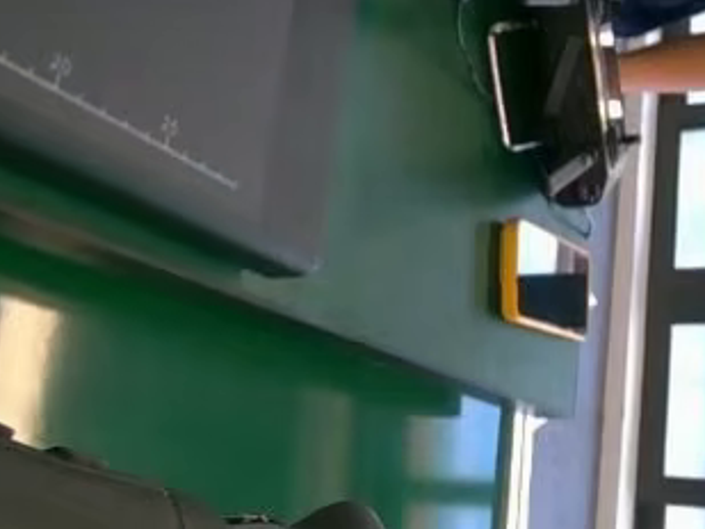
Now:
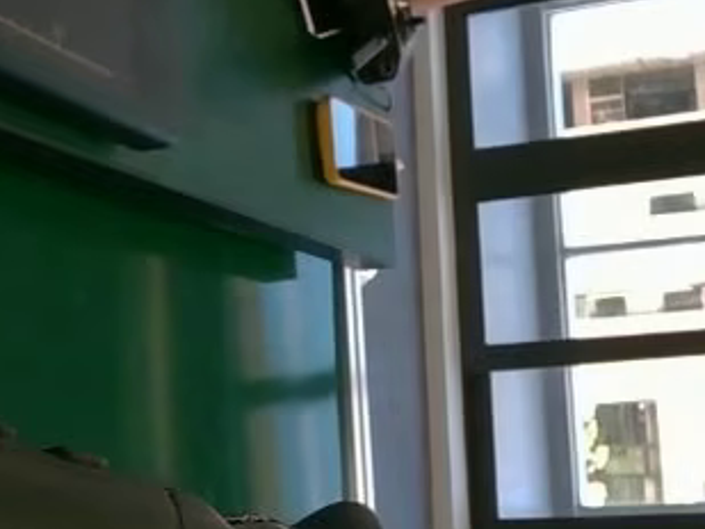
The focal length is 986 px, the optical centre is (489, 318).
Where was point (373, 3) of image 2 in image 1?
[580, 115]
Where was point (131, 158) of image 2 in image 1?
[260, 287]
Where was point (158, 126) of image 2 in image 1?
[295, 251]
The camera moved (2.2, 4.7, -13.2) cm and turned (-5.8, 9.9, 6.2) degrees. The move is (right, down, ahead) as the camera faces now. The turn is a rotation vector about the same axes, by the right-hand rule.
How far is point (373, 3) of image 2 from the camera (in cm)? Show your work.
In image 1: (580, 115)
Lens distortion: small
Corrected for the turn = (580, 115) rotated by (5.8, -9.9, -6.2) degrees = (381, 8)
Parallax in x = 381 − 373 = 8 px, too small to triangulate
Depth by eye ≈ 77.5 cm
